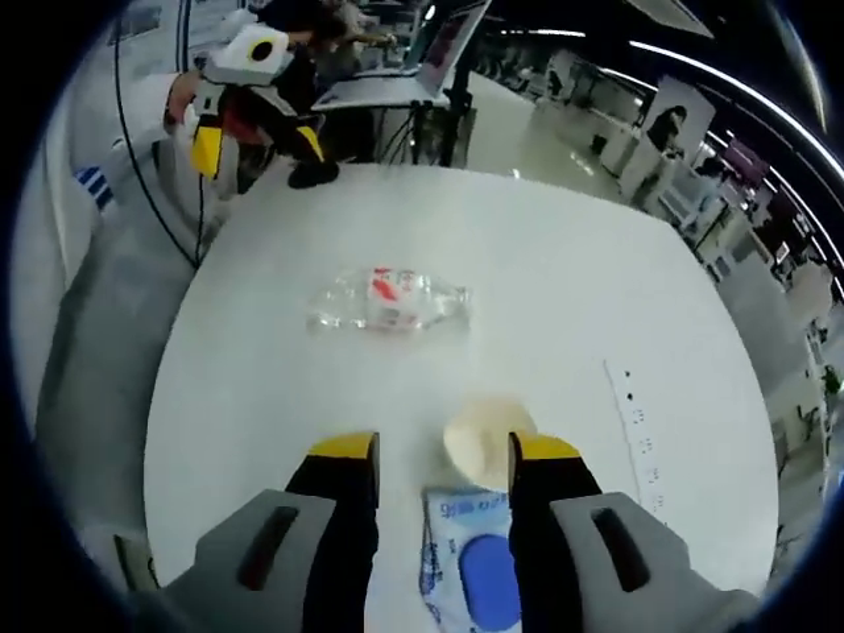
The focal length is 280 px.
<question>If you pull the long white power strip toward the centre of the photo, on which side of it are you, left or right?</question>
<answer>left</answer>
<question>To keep the long white power strip in the shot while discarding one half, left or right, which half goes?</question>
<answer>left</answer>
<question>If the image were displayed upside down on a monitor, which of the long white power strip or the bottle @ (391, 300) would a viewer see further up the screen?</question>
<answer>the long white power strip</answer>
